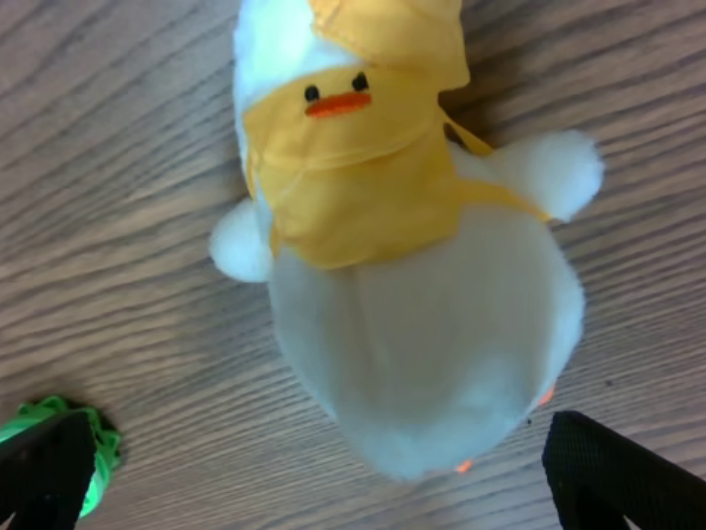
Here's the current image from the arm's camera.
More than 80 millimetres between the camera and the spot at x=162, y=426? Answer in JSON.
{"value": true}
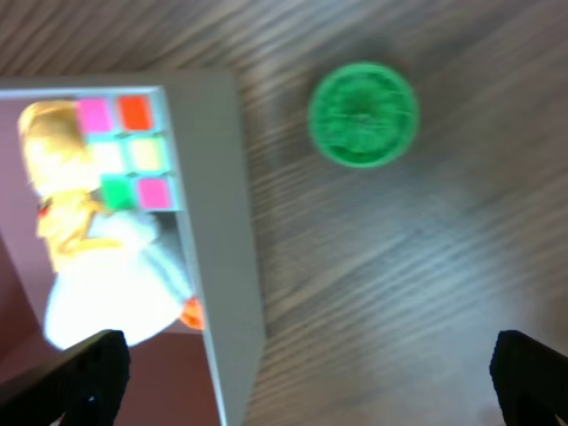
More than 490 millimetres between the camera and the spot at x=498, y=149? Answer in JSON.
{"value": false}
